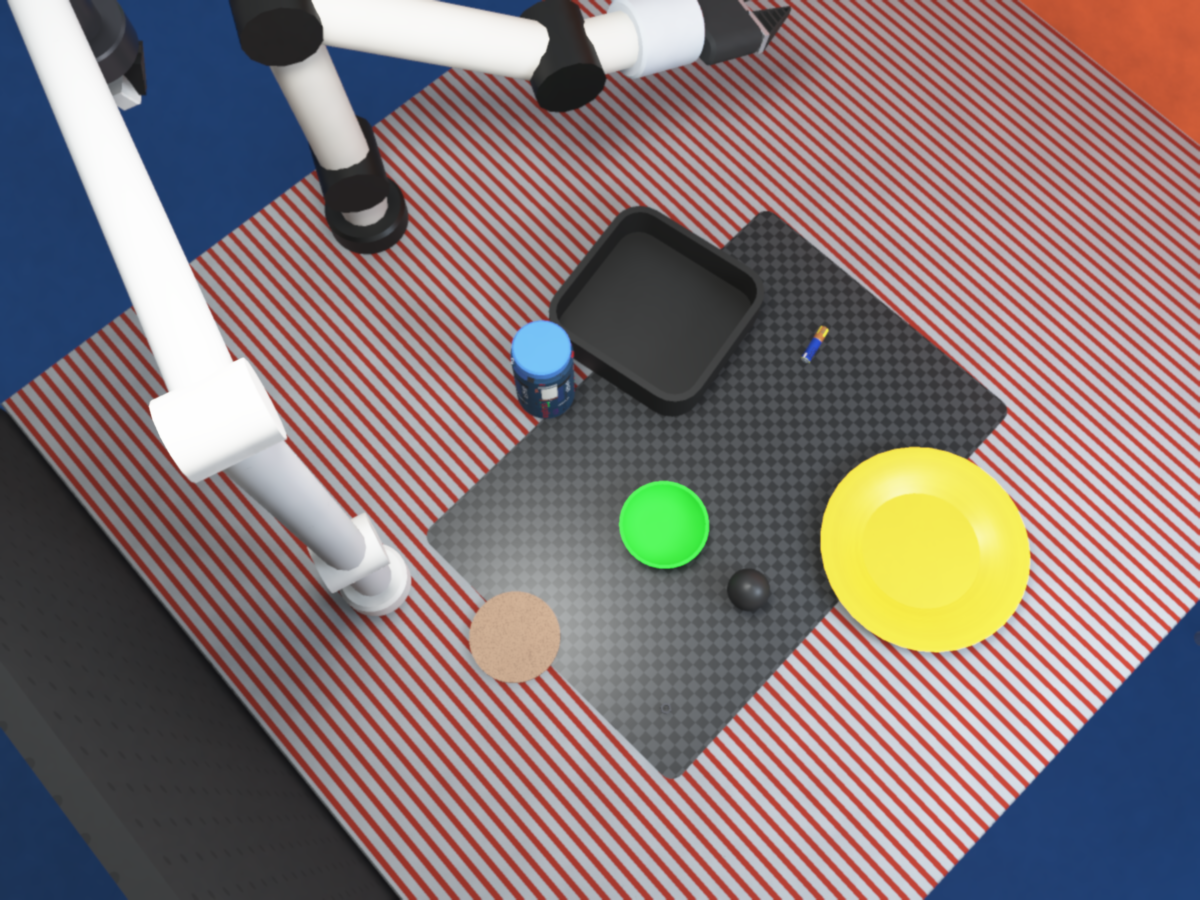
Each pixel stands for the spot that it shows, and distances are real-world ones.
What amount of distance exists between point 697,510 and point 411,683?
0.34 metres

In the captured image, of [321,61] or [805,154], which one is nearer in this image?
[321,61]

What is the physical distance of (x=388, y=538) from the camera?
1.14m

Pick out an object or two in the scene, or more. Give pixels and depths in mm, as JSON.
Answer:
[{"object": "jar", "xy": [543, 369], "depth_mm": 1061}, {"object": "bowl", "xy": [664, 524], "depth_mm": 1141}]

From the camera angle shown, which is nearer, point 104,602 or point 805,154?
point 104,602

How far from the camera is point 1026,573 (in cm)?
111.3

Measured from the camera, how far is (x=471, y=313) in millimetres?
1218

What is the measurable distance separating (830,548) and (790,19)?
661mm

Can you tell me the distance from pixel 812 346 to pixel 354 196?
1.668 feet

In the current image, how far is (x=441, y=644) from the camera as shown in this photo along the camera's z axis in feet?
3.63

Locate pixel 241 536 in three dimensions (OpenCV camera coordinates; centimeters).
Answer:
(-37.0, 8.9, 113.8)

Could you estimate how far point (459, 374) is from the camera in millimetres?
1196

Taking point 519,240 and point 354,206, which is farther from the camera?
point 519,240

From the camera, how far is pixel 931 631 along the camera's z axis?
3.611 feet

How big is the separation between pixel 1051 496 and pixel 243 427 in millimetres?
867

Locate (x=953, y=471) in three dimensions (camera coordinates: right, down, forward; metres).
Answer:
(0.368, 0.022, 1.151)

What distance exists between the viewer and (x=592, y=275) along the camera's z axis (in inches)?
48.34

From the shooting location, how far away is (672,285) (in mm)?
1227
